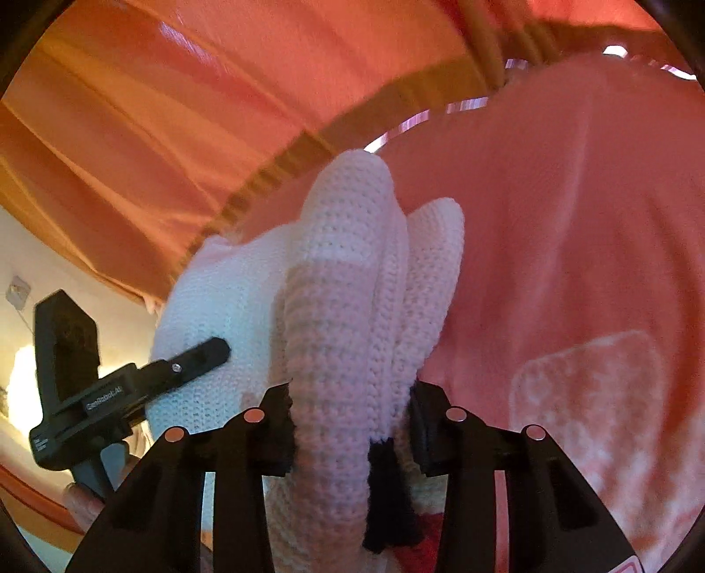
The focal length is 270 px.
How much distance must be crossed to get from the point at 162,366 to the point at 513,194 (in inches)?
10.62

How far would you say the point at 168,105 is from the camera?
0.921ft

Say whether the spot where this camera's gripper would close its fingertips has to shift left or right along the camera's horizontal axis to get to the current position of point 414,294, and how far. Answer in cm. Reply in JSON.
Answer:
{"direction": "right", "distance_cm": 2.5}

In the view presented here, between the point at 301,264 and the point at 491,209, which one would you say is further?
the point at 491,209

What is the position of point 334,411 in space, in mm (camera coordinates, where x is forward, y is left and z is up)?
(81, 7, -37)

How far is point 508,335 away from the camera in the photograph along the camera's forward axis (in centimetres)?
14.6

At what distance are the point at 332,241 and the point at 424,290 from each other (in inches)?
2.06

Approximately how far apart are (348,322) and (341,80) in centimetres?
35.3

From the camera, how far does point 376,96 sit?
0.306 metres

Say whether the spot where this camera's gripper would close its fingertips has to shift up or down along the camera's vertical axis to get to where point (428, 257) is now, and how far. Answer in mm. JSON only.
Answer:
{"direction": "up", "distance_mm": 55}

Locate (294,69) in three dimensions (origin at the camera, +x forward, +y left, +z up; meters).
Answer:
(0.259, 0.080, 0.293)

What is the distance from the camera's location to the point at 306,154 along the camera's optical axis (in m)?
0.436

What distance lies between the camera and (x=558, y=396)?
110 millimetres

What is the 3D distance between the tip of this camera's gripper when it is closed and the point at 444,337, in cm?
7.3

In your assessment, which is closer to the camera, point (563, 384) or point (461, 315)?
point (563, 384)

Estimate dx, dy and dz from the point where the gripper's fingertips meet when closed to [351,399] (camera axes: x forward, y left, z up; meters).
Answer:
(-0.046, 0.003, 0.003)

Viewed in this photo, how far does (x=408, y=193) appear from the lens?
266 millimetres

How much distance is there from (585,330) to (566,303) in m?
0.021

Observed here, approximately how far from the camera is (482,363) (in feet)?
0.489

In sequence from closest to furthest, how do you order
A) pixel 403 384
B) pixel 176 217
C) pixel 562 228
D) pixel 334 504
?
1. pixel 334 504
2. pixel 403 384
3. pixel 562 228
4. pixel 176 217

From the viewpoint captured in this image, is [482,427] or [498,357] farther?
[498,357]

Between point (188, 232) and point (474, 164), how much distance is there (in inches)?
22.46

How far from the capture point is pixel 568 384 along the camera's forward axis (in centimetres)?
10.9

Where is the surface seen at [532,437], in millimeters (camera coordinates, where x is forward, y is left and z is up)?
(65, -56, -46)

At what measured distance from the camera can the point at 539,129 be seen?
190mm

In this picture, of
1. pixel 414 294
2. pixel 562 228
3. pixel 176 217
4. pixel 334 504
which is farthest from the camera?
pixel 176 217

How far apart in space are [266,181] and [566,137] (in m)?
0.489
